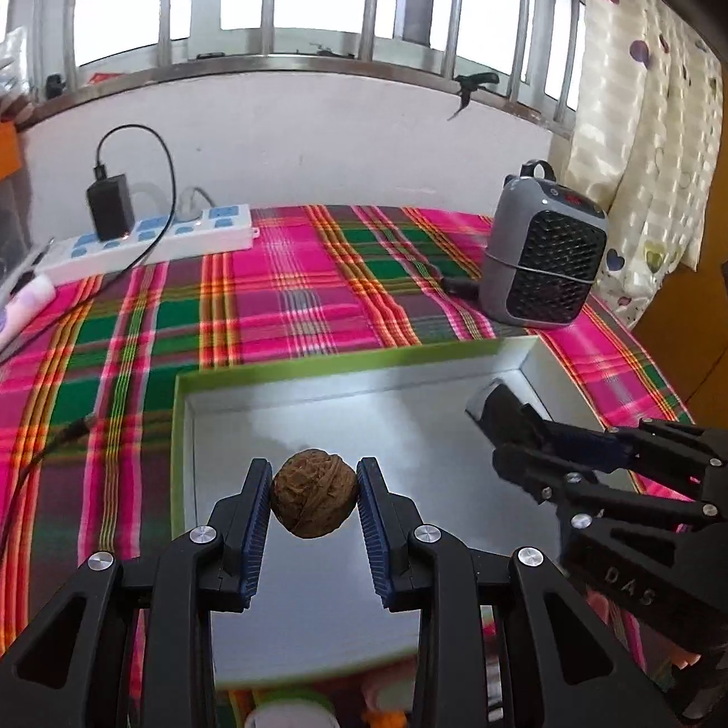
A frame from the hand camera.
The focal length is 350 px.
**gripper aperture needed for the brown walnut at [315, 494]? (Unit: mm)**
Side to side, the width of the brown walnut at [315, 494] is about 29 mm.

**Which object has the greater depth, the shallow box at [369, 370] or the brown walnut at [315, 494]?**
Comparing the brown walnut at [315, 494] and the shallow box at [369, 370], the more distant object is the shallow box.

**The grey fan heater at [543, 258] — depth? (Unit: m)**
The camera is separated from the grey fan heater at [543, 258] by 0.21 m.

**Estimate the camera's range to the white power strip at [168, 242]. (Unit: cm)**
The estimated depth of the white power strip at [168, 242] from the camera is 30 cm.

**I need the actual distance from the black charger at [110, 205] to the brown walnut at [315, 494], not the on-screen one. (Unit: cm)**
From the black charger at [110, 205] to the brown walnut at [315, 494] it is 34 cm.

